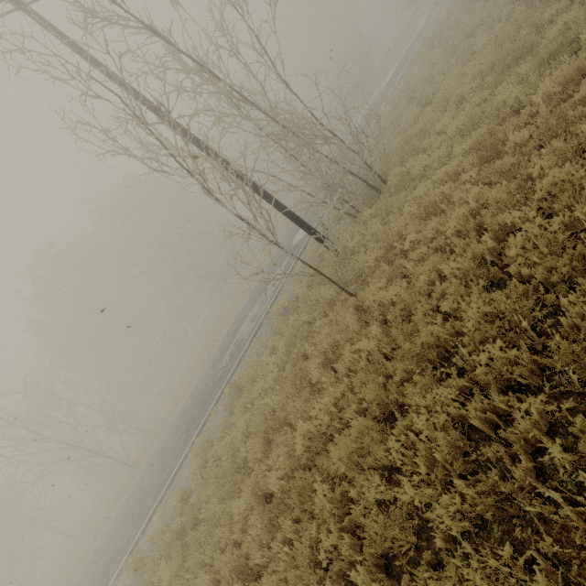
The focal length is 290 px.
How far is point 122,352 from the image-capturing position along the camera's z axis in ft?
105

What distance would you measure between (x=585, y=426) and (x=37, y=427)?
102 feet

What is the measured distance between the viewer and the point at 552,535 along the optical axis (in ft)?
8.98

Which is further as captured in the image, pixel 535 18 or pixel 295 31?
pixel 295 31

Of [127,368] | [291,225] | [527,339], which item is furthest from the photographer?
[127,368]

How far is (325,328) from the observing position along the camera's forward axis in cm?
804

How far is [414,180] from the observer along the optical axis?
348 inches

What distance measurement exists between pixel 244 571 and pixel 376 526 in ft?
12.2

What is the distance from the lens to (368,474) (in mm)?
4547

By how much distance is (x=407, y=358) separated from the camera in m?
4.91

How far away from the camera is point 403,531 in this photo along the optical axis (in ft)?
11.9

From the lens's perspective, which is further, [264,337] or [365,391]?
[264,337]

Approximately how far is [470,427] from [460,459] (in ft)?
1.76

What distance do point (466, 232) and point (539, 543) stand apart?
4975mm

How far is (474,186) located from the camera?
6.00m

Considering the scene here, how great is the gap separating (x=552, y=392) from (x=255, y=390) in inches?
303

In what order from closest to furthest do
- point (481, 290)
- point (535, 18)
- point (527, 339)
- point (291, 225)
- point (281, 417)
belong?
1. point (527, 339)
2. point (481, 290)
3. point (281, 417)
4. point (535, 18)
5. point (291, 225)

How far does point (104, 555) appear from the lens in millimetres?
13406

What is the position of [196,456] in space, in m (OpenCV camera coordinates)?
(-3.36, 5.69, 10.20)

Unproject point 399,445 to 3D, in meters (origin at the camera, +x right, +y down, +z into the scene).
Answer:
(1.53, 2.19, 4.21)

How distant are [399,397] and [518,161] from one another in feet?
16.6

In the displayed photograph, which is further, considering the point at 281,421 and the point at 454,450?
the point at 281,421
